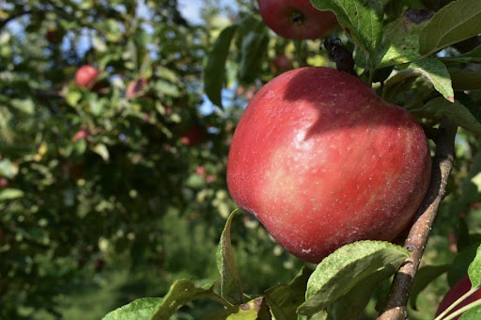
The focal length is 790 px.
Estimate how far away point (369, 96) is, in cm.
32.7
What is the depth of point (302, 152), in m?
0.32
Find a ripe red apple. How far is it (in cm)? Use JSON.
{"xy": [327, 163], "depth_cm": 31.4}
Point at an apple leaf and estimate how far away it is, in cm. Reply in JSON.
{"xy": [349, 272], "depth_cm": 28.2}
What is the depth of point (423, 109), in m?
0.35
